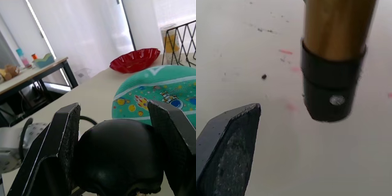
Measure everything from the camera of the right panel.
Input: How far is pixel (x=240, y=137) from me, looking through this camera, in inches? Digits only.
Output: 3.3
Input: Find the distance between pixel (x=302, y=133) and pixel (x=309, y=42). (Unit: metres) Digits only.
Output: 0.063
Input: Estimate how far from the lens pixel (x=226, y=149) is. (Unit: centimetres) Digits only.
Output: 7.2
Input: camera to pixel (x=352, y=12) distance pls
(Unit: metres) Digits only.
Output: 0.062
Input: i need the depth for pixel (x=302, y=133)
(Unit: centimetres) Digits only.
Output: 12.8
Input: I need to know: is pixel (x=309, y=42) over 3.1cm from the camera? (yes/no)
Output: Yes
